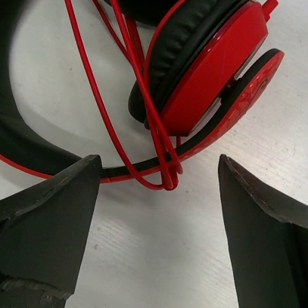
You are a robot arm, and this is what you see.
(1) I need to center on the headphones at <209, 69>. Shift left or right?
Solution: Right.
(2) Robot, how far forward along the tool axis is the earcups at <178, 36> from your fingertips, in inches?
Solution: 1.2 in.
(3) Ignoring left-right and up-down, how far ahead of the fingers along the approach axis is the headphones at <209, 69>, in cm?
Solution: 1.9 cm.
